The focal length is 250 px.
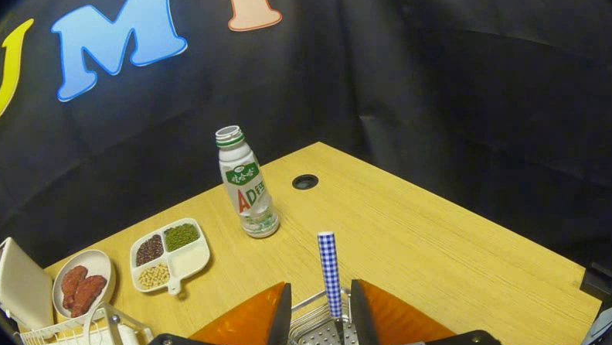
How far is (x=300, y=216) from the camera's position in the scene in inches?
16.20

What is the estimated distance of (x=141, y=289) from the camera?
0.280 meters

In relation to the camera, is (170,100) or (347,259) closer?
(347,259)

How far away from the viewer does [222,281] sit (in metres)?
0.312

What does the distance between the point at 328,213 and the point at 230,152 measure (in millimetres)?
194

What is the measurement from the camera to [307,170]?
55.2 centimetres

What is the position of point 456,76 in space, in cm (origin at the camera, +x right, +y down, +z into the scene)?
(39.7, -30.5, 54.9)

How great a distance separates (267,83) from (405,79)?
0.401 m

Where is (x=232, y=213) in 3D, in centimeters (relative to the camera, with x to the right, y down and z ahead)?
(-13.8, 8.5, 45.2)

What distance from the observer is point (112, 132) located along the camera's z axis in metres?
0.472

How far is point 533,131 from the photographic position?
437 millimetres

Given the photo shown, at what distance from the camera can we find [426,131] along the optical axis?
26.91 inches

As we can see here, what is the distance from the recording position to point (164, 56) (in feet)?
1.647

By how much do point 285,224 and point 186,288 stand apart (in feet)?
0.646

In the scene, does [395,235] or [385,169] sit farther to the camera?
[385,169]

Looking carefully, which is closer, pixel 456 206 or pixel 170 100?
pixel 456 206

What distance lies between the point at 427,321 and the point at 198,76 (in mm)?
693
